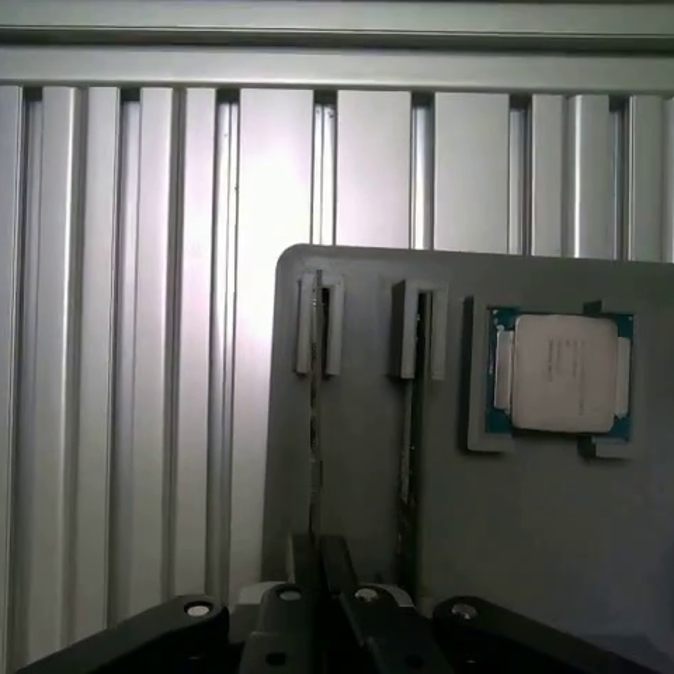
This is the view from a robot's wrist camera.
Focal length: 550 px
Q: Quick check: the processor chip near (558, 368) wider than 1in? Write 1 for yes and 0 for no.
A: 1
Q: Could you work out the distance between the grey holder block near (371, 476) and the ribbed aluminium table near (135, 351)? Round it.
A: 4in
